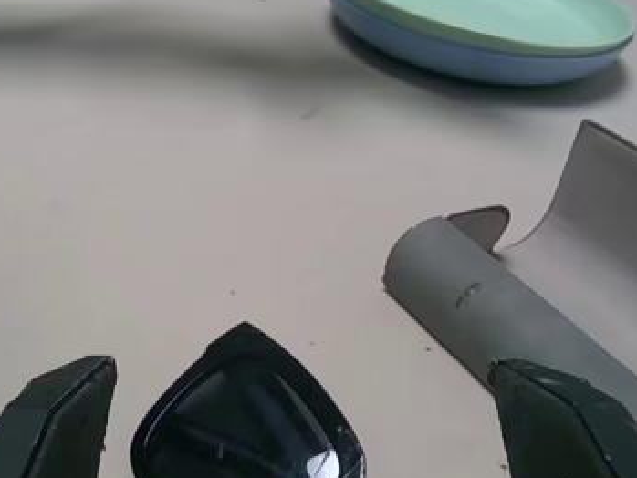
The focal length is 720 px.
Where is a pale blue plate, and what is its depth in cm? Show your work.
Pixel: (475, 62)
Opposite edges: (336, 16), (593, 73)
Size in pixels = sqrt((593 - 336)**2 + (73 - 16)**2) = 263 px
True size ~ 14.5 cm
Distance from the camera = focal length * true size / size in pixels = 720 * 14.5 / 263 = 39.7 cm
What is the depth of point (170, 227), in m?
0.265
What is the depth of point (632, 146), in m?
0.243
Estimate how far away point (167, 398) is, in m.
0.193
